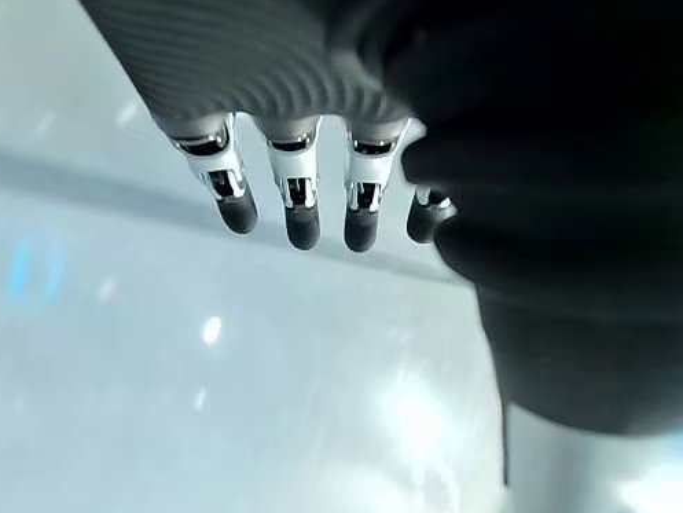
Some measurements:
Operator: How much distance separates the camera from the point at x=499, y=345? Answer in centimeters. Answer in JSON.
Robot: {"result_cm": 7.7}
Operator: camera to the point at x=254, y=57 distance pls
Answer in centimeters. Answer in JSON.
Robot: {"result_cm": 7.3}
Operator: depth of the point at x=483, y=297
Answer in centimeters. Answer in JSON.
Robot: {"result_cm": 7.4}
Operator: Along the viewing direction, how far away is the point at x=281, y=110? Answer in centimeters. Answer in JSON.
Robot: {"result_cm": 8.8}
Operator: How far is the point at x=250, y=24 away from the point at x=281, y=110? Answer in centimeters. Answer in JSON.
Robot: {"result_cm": 2.3}
